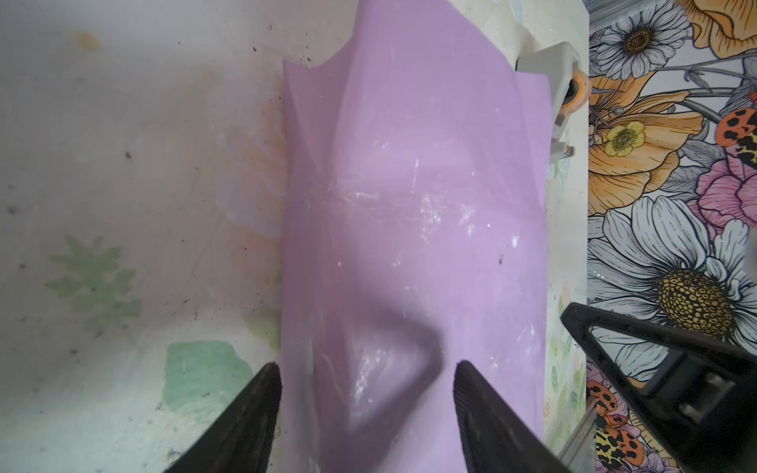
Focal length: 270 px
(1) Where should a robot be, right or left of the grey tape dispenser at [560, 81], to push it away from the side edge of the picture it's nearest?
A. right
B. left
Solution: A
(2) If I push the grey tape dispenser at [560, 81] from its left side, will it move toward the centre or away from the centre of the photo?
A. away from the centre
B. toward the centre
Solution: A
